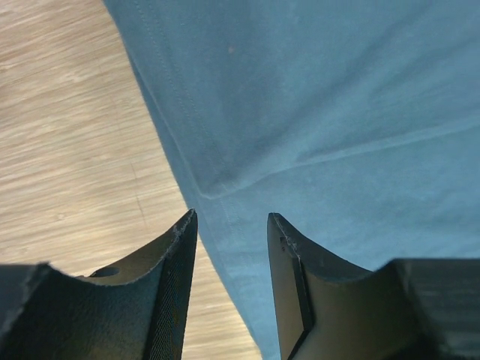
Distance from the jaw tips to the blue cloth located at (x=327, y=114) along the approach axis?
6.2 centimeters.
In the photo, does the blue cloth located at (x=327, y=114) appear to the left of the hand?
No.
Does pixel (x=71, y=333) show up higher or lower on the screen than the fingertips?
Lower.
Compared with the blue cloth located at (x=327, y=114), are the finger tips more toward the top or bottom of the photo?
Bottom.
